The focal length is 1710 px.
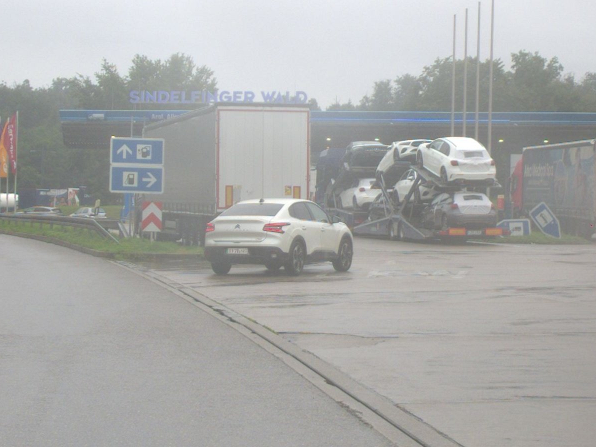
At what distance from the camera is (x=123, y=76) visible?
47.5m

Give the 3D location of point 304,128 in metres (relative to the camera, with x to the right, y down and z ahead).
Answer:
(0.17, -2.50, 45.27)

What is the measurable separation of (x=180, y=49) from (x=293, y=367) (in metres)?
32.3

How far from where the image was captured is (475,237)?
2289 inches

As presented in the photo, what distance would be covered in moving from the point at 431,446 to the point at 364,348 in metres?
7.08

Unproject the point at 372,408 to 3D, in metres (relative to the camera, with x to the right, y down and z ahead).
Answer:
(0.55, 1.35, 12.56)

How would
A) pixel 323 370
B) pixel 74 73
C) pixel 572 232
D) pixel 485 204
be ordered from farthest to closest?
pixel 572 232
pixel 485 204
pixel 74 73
pixel 323 370

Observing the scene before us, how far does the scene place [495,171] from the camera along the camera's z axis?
58320mm

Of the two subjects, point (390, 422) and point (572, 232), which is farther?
point (572, 232)

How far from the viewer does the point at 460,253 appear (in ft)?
191

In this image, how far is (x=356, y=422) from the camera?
11937 mm

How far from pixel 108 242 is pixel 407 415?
33.6 meters

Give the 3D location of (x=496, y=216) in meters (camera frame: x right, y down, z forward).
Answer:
(6.72, -0.23, 58.05)

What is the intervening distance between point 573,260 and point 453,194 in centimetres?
576

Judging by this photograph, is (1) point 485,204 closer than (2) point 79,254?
No

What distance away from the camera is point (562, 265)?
63.6 meters

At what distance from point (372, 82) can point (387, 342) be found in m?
27.3

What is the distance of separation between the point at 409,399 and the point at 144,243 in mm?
30918

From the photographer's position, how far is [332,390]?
1382 centimetres

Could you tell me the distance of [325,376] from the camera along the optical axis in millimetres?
15021

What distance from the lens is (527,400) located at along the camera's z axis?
13.2m

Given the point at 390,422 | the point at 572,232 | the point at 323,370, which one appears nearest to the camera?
the point at 390,422

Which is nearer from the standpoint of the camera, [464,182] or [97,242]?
[97,242]
